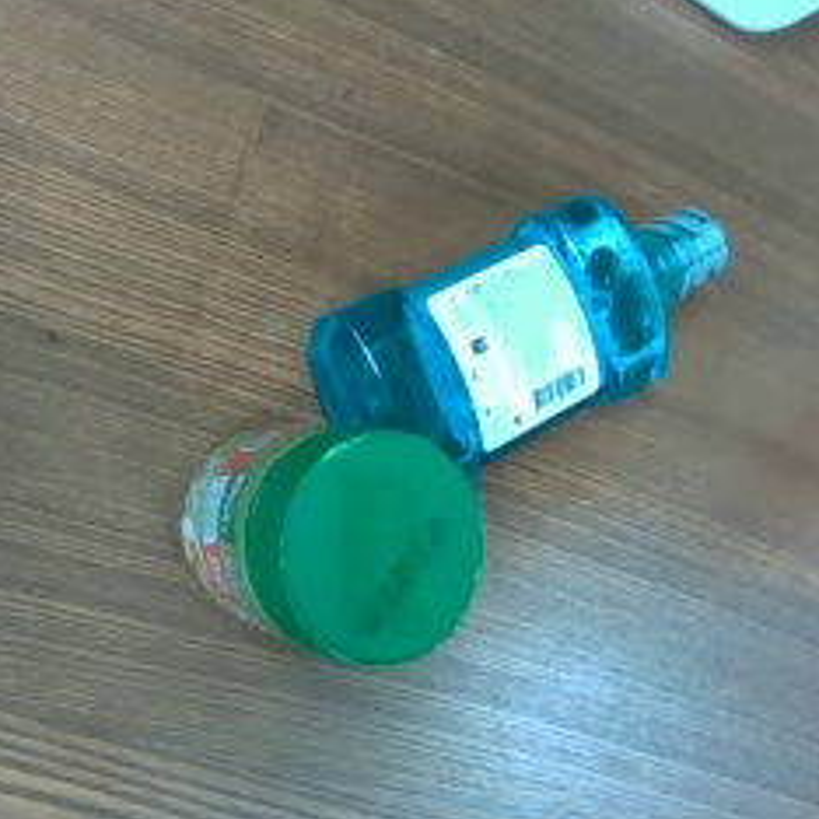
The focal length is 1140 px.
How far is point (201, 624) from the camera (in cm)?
38.1
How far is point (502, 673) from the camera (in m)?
0.424
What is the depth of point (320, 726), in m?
0.395
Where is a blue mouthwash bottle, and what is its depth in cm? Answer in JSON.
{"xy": [516, 341], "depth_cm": 39.7}
